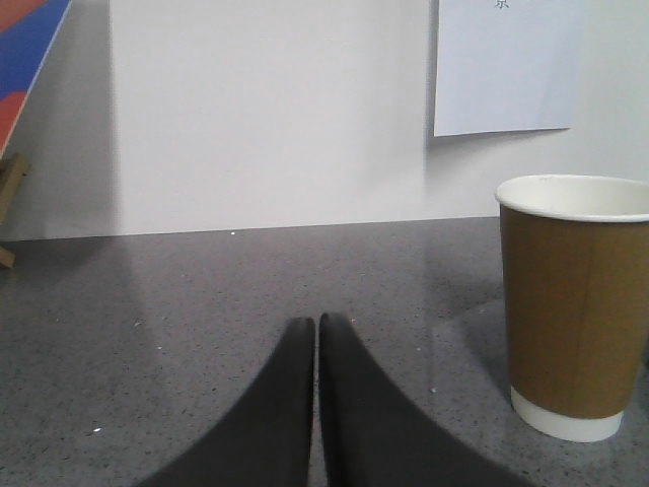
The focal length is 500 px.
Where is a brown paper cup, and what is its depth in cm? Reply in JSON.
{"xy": [577, 304], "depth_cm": 24.2}
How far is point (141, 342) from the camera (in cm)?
38.3
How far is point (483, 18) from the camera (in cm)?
57.0
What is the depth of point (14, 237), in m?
0.651
